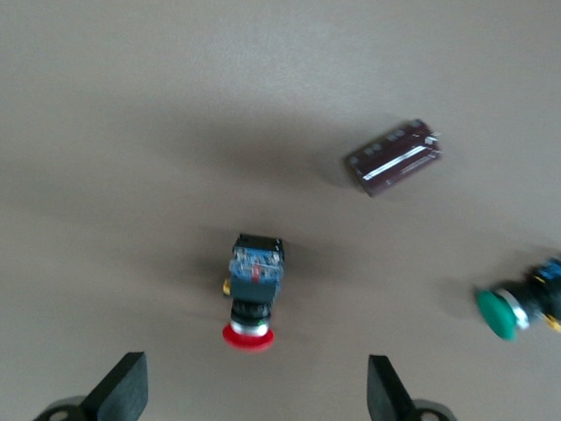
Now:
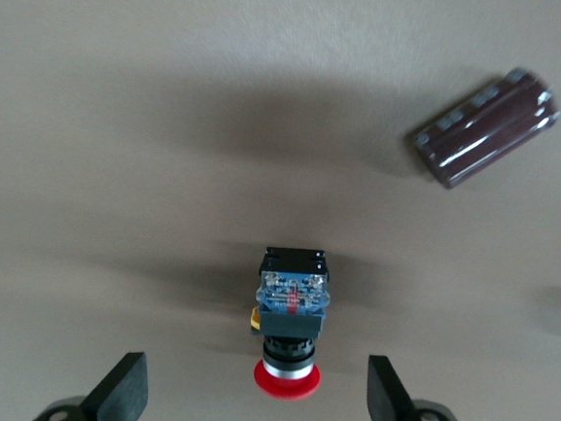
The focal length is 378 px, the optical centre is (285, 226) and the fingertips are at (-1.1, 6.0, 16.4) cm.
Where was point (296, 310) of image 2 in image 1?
[258, 280]
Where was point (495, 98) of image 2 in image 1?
[402, 137]
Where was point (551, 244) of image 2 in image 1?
[448, 245]
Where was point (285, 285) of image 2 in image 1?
[251, 259]
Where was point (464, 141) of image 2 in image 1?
[382, 165]
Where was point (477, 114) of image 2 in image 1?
[390, 147]
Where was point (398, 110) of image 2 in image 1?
[340, 139]
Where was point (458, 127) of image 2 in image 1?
[378, 155]
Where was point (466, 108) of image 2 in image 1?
[384, 142]
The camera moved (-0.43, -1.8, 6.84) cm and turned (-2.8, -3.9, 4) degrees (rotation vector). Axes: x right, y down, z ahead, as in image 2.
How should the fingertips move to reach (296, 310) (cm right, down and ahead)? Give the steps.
Same point in image 1: (258, 280)
Lens distortion: small
With the camera's turn undone = (258, 280) rotated by (2.8, 3.9, -4) degrees = (287, 262)
Parallax in y = 262 - 310 = -48 px
Pixels from centre = 262 - 226 = 36 px
Depth = (focal length * move down - pixels from centre * move ahead) / parallax = (378 * (-1.8) - 36 * 6.84) / (-48) = (-680.4 - 246.24) / (-48) = -926.64 / (-48) = 19.3 cm
Right of the camera = (x - centre x) * depth / focal length = (296 - 285) * 19.3 / 378 = 0.6 cm
Down from the camera = (y - centre y) * depth / focal length = (310 - 226) * 19.3 / 378 = 4.3 cm
Offset = (right, down, depth) - fingertips = (0.6, 4.3, 19.3) - (-1.1, 6.0, 16.4) = (1.7, -1.7, 2.9) cm
If I closed now, would that point be between the fingertips? no
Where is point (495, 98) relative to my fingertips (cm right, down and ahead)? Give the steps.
Same point in image 1: (402, 137)
Lens distortion: small
With the camera's turn undone = (402, 137) rotated by (2.8, 3.9, -4) degrees = (425, 106)
Parallax in x = 425 - 495 = -70 px
Pixels from centre = 425 - 285 = 140 px
Depth = (focal length * move right - pixels from centre * move ahead) / parallax = (378 * (-0.43) - 140 * 6.84) / (-70) = (-162.54 - 957.6) / (-70) = -1120.14 / (-70) = 16.0 cm
Right of the camera = (x - centre x) * depth / focal length = (495 - 285) * 16.0 / 378 = 8.9 cm
Down from the camera = (y - centre y) * depth / focal length = (98 - 226) * 16.0 / 378 = -5.4 cm
Offset = (right, down, depth) - fingertips = (8.9, -5.4, 16.0) - (-1.1, 6.0, 16.4) = (10.0, -11.4, -0.4) cm
If I closed now, would that point be between the fingertips? no
